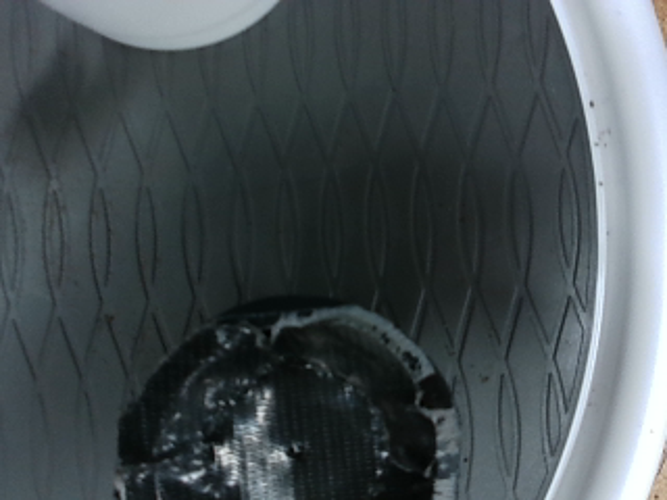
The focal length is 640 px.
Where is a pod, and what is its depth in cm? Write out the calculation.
Pixel: (282, 417)
Endpoints: (138, 397), (451, 397)
Apparent size = 451 - 138 = 313 px
True size ≈ 4.8 cm
Depth = focal length * true size / apparent size = 640 * 4.8 / 313 = 9.8 cm
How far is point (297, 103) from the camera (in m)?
0.137
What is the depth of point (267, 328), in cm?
9.8
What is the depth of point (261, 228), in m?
0.137
